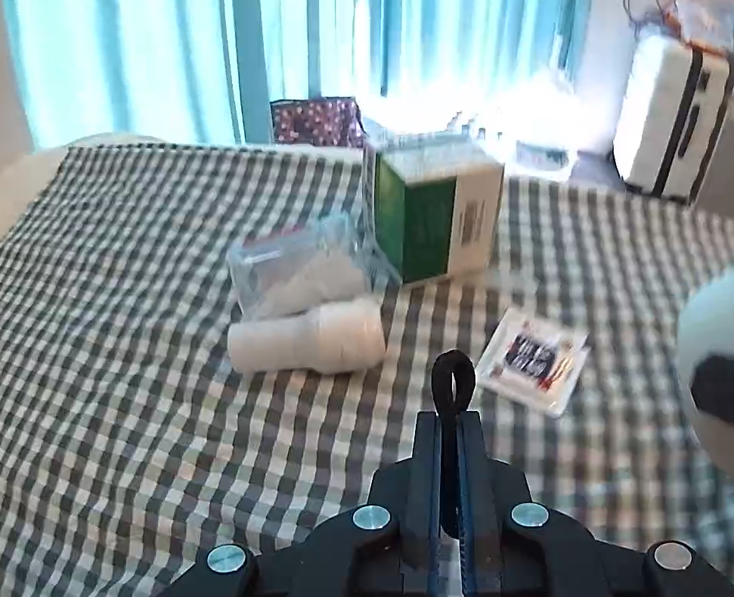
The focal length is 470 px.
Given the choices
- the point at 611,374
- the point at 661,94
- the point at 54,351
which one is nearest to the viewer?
the point at 611,374

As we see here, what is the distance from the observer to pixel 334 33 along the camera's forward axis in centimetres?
157.4

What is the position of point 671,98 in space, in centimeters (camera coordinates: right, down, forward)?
(94.2, -65.5, 115.4)

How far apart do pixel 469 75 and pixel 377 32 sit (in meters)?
0.430

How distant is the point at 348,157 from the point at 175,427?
296mm

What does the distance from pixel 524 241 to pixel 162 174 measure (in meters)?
0.360

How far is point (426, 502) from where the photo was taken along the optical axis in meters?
0.078

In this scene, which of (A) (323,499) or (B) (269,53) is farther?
(B) (269,53)

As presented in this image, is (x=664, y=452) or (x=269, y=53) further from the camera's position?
(x=269, y=53)

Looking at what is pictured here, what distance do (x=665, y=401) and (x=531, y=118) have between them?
50.42 inches

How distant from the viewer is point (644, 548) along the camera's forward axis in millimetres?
187

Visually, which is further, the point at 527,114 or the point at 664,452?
the point at 527,114

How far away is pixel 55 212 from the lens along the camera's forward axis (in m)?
0.425

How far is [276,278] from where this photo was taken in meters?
0.290

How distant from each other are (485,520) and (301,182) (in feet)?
1.277

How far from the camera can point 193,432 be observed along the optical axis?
26.0 cm

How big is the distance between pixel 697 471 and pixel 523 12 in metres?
1.851

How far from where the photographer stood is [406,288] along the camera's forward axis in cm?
33.0

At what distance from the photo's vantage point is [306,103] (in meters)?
1.497

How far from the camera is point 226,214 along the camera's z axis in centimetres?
40.3

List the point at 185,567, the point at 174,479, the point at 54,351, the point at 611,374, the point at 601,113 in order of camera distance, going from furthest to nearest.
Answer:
the point at 601,113 → the point at 54,351 → the point at 611,374 → the point at 174,479 → the point at 185,567

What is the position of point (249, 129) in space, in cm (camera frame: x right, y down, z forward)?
(-35.9, -49.3, 129.4)

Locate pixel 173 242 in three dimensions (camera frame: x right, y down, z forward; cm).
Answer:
(-16.9, -4.8, 37.8)
